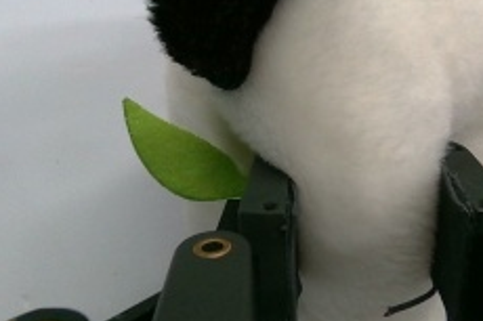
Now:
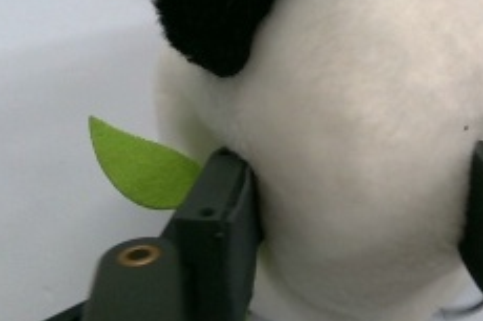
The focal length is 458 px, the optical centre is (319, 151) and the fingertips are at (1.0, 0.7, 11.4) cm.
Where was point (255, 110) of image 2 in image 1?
[254, 124]
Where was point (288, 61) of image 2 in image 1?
[285, 72]
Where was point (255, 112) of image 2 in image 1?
[254, 126]
